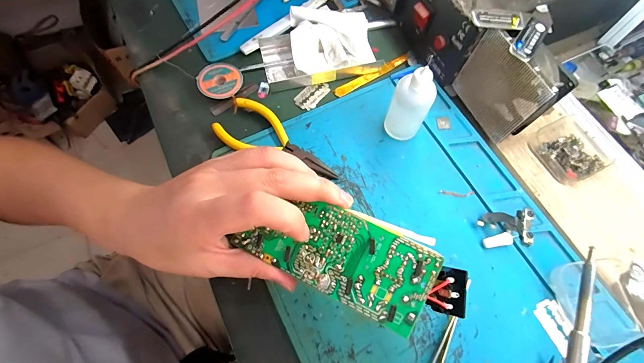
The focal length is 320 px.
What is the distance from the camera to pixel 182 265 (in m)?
0.212

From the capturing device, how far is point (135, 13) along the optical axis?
0.386 m

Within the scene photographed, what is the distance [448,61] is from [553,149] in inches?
5.30

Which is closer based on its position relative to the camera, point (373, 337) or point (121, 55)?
point (373, 337)

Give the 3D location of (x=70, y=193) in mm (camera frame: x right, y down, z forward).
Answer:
(-200, 9, 255)

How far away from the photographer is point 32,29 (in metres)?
1.262

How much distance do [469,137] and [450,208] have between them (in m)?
0.080

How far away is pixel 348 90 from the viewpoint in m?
0.348

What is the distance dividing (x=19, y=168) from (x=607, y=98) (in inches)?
22.63

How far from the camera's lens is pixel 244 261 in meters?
0.220

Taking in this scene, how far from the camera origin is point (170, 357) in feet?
1.261

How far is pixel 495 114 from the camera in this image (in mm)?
314

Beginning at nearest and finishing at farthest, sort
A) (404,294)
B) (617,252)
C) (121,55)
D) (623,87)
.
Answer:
(404,294) → (617,252) → (623,87) → (121,55)

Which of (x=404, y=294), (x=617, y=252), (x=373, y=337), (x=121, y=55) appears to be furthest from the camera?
(x=121, y=55)

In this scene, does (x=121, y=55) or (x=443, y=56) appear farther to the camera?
(x=121, y=55)

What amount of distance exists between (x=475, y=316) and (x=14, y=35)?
179.7 centimetres

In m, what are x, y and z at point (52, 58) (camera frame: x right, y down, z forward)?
(-1.097, -0.501, 1.300)

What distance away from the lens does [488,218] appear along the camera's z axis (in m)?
0.288

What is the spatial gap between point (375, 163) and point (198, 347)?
13.01 inches

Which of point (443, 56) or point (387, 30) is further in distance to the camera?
point (387, 30)

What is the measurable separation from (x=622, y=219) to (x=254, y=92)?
38.1 centimetres

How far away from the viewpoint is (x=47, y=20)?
126.3 cm

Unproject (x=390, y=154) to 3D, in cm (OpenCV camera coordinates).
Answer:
(6.8, -2.7, 31.8)
